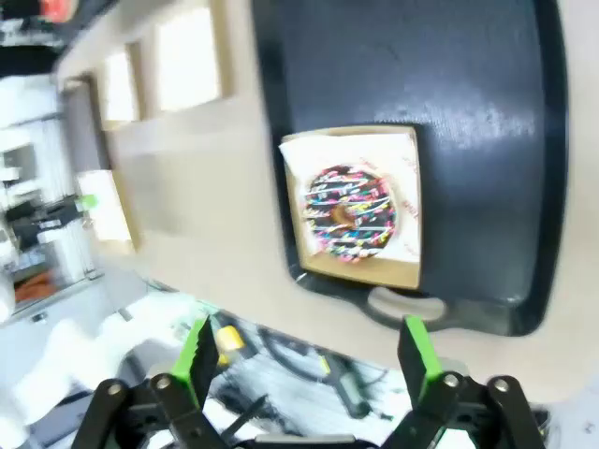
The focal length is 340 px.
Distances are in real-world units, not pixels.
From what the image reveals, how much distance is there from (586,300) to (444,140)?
8.09 inches

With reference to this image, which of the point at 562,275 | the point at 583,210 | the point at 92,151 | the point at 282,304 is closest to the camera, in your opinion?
the point at 583,210

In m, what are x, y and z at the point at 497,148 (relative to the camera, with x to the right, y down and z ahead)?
(0.161, -0.070, 0.246)

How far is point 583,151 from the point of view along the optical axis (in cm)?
20.3

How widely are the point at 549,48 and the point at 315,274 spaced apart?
33.2 cm

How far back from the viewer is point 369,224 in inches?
11.86

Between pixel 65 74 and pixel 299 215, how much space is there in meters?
0.846

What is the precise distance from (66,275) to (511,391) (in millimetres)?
4558

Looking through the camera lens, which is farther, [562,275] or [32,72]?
[32,72]

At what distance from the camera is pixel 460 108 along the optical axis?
25.2 centimetres

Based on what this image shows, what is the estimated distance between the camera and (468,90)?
0.241 metres

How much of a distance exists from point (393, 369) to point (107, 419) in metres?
0.375

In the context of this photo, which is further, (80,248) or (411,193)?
(80,248)

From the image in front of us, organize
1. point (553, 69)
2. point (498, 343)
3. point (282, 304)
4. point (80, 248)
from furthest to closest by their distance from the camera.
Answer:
point (80, 248) → point (282, 304) → point (498, 343) → point (553, 69)

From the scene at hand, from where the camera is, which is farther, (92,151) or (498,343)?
(92,151)

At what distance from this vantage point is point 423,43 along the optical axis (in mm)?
246

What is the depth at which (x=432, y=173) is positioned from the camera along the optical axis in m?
0.286

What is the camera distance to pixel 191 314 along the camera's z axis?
93.7 centimetres

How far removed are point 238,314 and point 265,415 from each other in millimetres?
520

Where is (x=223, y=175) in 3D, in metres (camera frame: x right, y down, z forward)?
(-0.110, -0.077, 0.450)

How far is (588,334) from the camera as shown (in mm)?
239

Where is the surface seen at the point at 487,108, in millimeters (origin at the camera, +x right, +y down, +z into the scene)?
(150, -102, 238)

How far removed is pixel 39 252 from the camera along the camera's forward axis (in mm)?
3158
